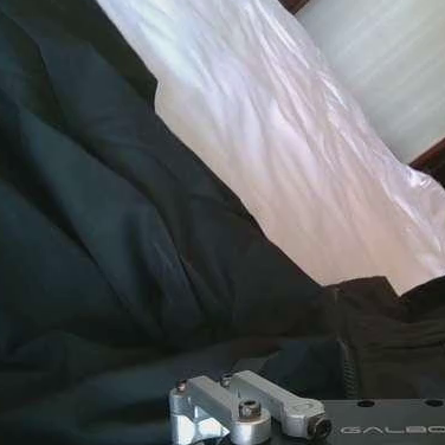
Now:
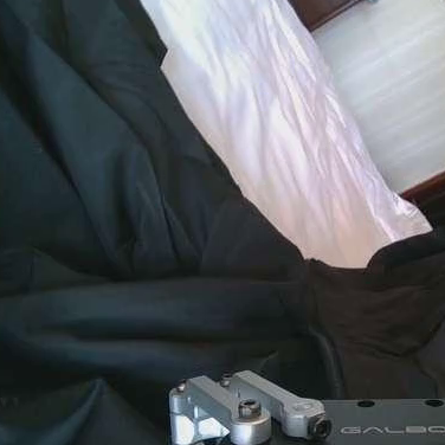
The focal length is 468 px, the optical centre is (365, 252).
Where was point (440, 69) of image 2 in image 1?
[433, 27]
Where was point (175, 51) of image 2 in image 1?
[166, 77]
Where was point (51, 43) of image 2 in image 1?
[42, 112]
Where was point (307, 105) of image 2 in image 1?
[304, 97]
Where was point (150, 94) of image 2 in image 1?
[149, 143]
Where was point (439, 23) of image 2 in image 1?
out of view
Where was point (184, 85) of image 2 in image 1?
[179, 110]
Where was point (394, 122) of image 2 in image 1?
[394, 90]
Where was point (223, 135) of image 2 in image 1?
[227, 152]
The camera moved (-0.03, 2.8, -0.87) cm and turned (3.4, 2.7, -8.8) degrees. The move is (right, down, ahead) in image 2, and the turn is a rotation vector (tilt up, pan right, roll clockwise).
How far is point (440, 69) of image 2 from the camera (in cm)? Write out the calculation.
Same point in image 1: (433, 27)
Lens distortion: small
Without the rotation = (433, 27) rotated by (-3.4, -2.7, 8.8) degrees = (440, 72)
Disparity in y = 72 - 69 = 3 px, too small to triangulate
Estimated depth ≈ 356.7 cm
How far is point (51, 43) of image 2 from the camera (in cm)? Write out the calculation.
Same point in image 1: (42, 112)
Lens distortion: small
Without the rotation = (42, 112) rotated by (-3.4, -2.7, 8.8) degrees = (39, 88)
Disparity in y = 88 - 43 = 45 px
Pixels from centre = 88 - 252 = -164 px
Depth = (focal length × move down - pixels from centre × move ahead) / disparity = (468 × 2.8 - (-164) × (-0.87)) / 45 = (1310.4 - 142.68) / 45 = 1167.72 / 45 = 25.9 cm
